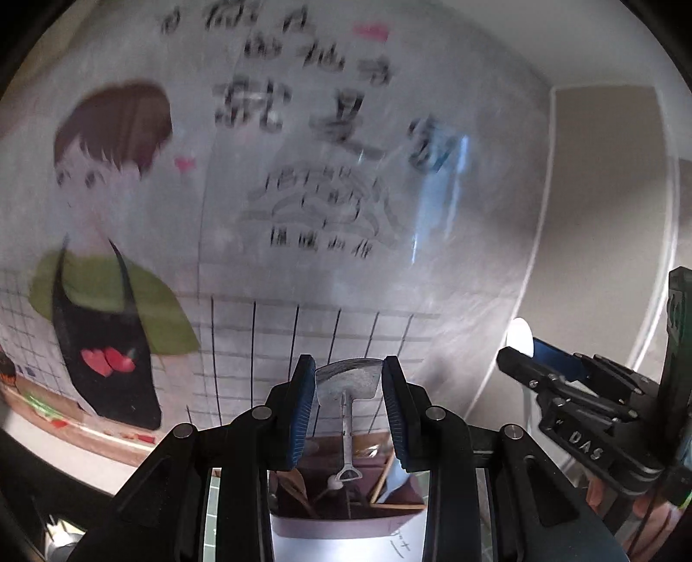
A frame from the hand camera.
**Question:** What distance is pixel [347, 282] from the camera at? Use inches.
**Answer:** 9.9 inches

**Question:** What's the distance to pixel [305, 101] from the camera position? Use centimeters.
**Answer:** 18.1 centimeters

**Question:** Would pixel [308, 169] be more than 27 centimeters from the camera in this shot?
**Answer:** no

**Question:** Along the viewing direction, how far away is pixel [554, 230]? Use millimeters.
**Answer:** 273 millimeters

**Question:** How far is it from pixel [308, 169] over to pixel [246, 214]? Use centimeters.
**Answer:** 6.4 centimeters

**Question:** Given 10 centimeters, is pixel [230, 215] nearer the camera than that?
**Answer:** no

